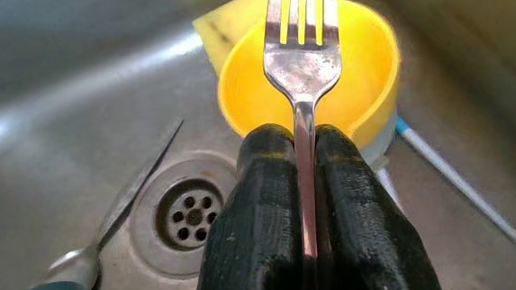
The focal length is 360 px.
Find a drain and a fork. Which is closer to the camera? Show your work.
Drain: pixel (175, 211), depth ≈ 26.1 cm
Fork: pixel (305, 70), depth ≈ 11.1 cm
Comparison: 11.1 < 26.1
Closer: fork
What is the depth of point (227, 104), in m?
0.216
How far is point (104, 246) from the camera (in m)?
0.252
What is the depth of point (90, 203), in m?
0.274
